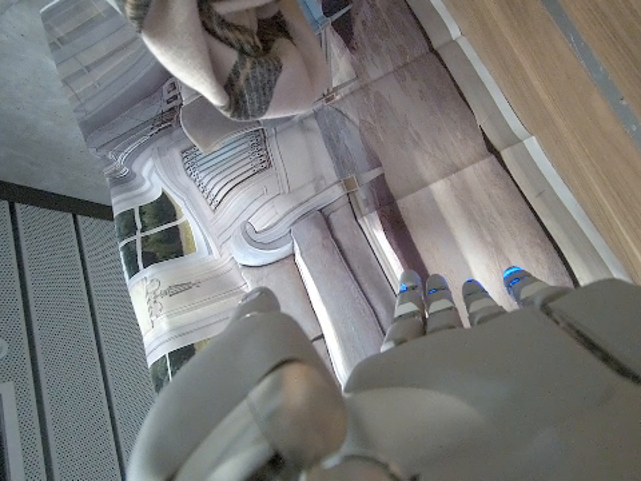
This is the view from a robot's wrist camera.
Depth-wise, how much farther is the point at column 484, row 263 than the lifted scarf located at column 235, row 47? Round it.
Roughly 0.15 metres
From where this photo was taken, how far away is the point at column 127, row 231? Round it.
Roughly 0.79 metres
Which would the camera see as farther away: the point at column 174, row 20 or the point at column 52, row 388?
The point at column 52, row 388
